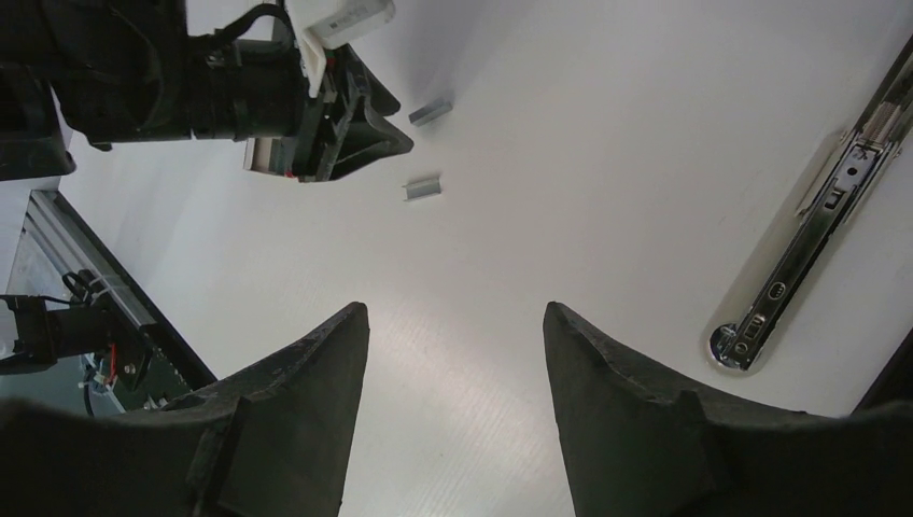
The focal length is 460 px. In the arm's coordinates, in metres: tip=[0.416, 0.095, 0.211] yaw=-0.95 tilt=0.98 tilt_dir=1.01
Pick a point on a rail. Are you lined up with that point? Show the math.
Rail: pixel (801, 253)
Spot straight below the gripper: (598, 278)
Error right in the image ≈ 0.115 m
Error up in the image ≈ 0.018 m
Image right, in the arm's axes = (cos(yaw), sin(yaw)) = (cos(-0.95), sin(-0.95)) = (0.582, -0.813)
Image up, in the arm's axes = (-sin(yaw), cos(yaw)) = (0.813, 0.582)
Move = error right · image right + error up · image up = 0.115 · (0.582, -0.813) + 0.018 · (0.813, 0.582) = (0.082, -0.083) m
New position = tip + move = (0.416, 0.095) + (0.082, -0.083) = (0.498, 0.012) m
Distance to move = √(0.082² + (-0.083)²) = 0.117 m
Lined up (within 0.02 m)? 0.117 ≥ 0.02, so no
